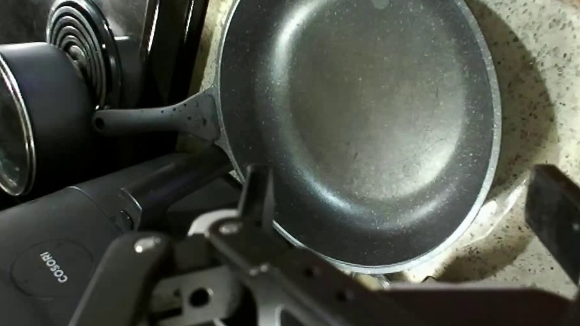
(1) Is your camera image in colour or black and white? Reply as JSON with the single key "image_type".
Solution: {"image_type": "colour"}
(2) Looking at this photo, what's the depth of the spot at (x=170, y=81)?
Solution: 55.1 cm
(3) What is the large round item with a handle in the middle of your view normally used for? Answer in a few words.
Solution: Frying food
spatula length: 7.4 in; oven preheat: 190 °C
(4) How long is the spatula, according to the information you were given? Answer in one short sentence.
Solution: The spatula is 7.4 in long.
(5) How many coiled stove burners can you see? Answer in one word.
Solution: One
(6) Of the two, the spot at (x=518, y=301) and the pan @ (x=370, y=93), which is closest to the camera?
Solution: the spot at (x=518, y=301)
